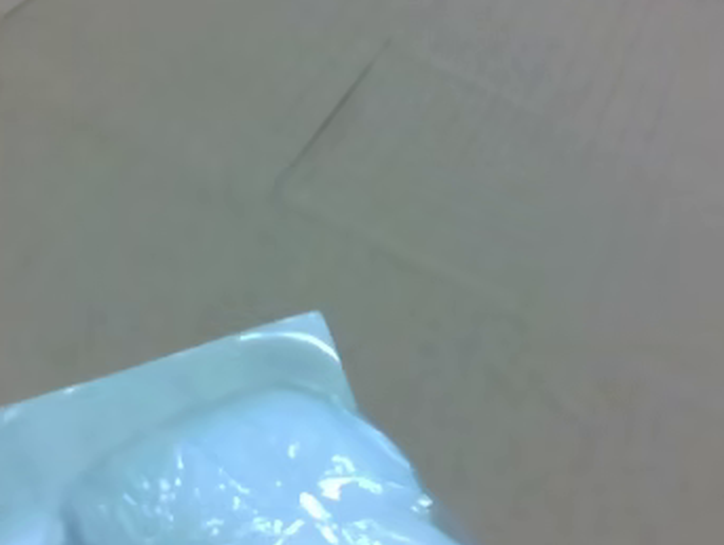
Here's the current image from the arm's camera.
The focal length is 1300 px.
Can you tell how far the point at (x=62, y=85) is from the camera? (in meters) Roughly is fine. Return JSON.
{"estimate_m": 0.27}
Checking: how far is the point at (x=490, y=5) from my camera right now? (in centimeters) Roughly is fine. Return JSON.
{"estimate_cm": 36}
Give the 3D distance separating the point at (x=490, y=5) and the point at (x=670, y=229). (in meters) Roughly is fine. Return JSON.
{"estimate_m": 0.09}
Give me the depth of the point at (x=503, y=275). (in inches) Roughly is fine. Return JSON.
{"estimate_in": 11}
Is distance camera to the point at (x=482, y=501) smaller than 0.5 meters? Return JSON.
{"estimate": true}
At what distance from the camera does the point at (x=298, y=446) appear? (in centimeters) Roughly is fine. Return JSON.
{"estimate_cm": 17}
